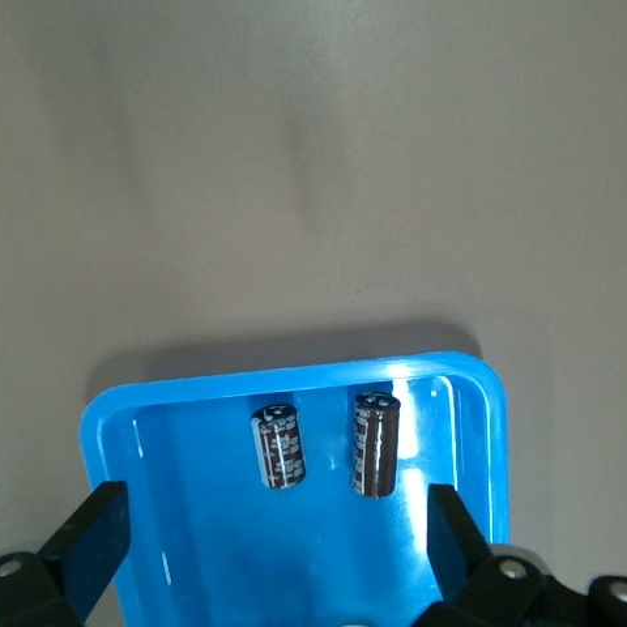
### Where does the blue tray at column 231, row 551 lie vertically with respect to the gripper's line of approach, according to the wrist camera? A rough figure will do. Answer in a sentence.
According to the wrist camera, the blue tray at column 231, row 551 sits relative to the claw's center line at 5 inches down.

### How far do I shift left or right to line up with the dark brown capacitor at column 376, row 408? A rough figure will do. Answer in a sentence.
The left/right displacement of the dark brown capacitor at column 376, row 408 relative to the tool tip is 2 inches to the right.

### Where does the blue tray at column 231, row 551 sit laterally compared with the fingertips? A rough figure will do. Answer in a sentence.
Measured sideways from the fingers, the position of the blue tray at column 231, row 551 is 2 inches to the left.

